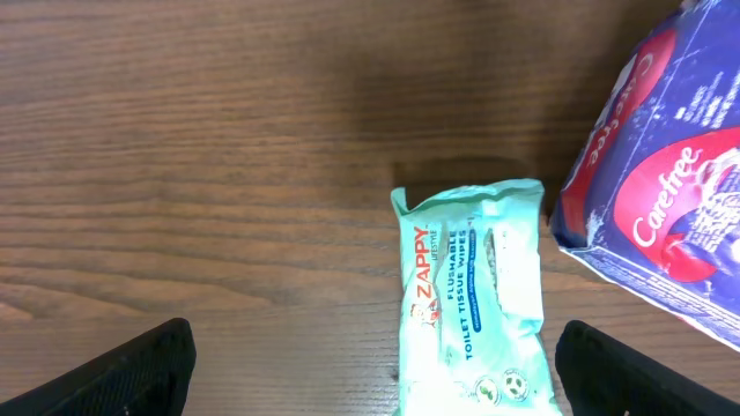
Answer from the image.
Prompt: Is the purple snack packet less than 11 inches from where the fingers end?
Response: yes

